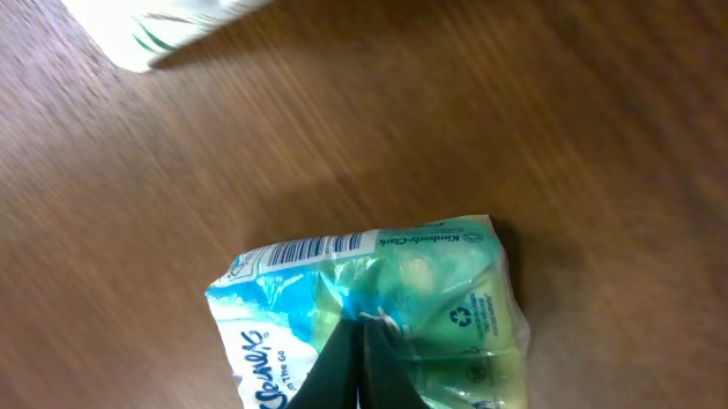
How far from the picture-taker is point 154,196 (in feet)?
0.399

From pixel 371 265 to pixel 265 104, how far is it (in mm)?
55

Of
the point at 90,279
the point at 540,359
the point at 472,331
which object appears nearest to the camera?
the point at 472,331

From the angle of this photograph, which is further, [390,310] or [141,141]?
[141,141]

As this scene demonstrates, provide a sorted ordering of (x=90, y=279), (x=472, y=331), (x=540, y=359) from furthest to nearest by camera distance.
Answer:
(x=90, y=279) → (x=540, y=359) → (x=472, y=331)

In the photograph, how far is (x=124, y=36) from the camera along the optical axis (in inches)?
3.55

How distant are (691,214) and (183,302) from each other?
0.494ft

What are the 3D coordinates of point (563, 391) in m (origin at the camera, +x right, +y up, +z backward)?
(0.057, -0.054, -0.108)

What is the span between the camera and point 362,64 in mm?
97

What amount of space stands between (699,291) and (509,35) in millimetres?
79

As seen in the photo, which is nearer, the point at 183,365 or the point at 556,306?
the point at 556,306

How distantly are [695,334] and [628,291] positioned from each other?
0.019 metres

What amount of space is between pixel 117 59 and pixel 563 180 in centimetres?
12.0

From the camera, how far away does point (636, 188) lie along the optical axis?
0.299 ft

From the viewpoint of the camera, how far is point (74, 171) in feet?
0.413

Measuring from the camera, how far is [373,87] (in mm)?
98

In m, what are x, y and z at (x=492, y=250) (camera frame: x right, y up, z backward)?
(0.029, -0.010, -0.084)

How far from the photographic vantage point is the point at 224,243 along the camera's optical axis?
0.120 m

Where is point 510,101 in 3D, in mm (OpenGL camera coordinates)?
(36, 25, -92)

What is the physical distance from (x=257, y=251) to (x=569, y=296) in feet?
0.283

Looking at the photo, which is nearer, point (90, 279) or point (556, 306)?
point (556, 306)

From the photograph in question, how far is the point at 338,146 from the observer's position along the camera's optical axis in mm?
104

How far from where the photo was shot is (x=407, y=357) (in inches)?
3.56
